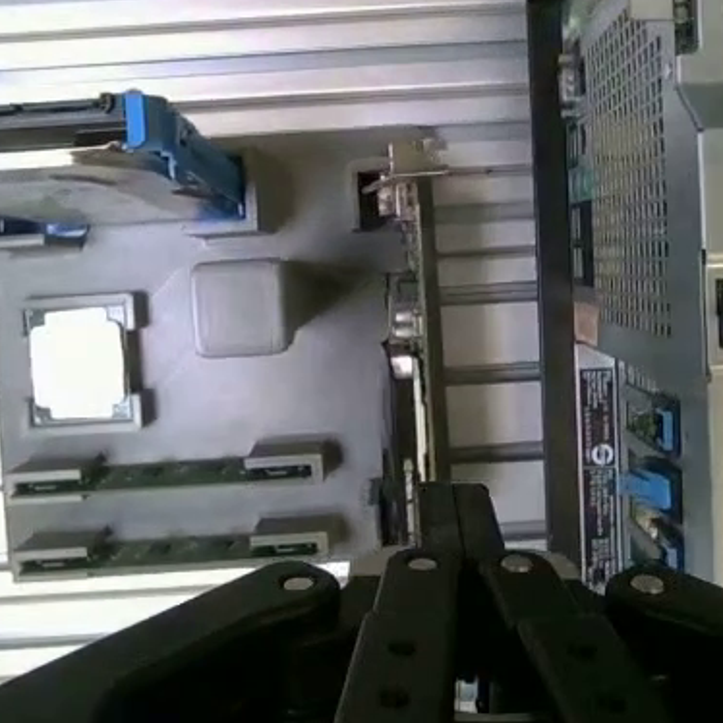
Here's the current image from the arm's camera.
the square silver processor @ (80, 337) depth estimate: 352 mm
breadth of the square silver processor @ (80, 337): 47 mm
